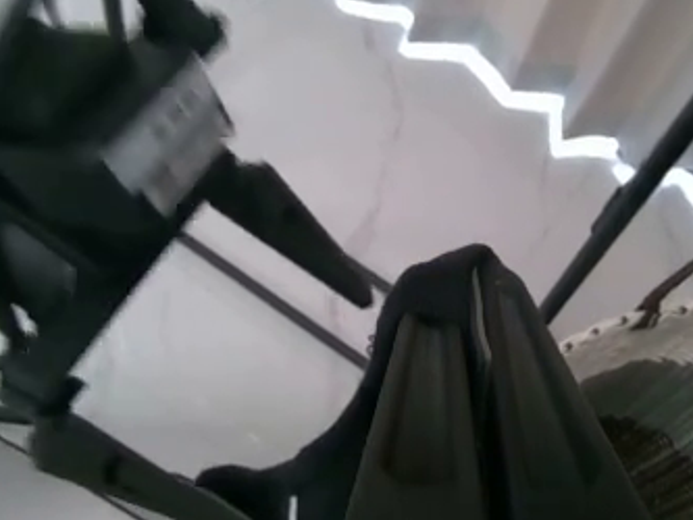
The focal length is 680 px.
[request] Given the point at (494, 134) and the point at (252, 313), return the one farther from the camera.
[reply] The point at (494, 134) lies farther out.
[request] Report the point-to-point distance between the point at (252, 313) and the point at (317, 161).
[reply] Somewhere around 0.35 m.
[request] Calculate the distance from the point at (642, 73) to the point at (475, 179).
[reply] roughly 0.37 m
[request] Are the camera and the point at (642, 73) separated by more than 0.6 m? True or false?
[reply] true
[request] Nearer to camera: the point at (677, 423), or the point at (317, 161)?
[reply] The point at (677, 423), I think.
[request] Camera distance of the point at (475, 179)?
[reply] Depth: 1.33 m.
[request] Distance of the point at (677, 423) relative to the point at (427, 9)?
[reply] Close to 0.97 m.
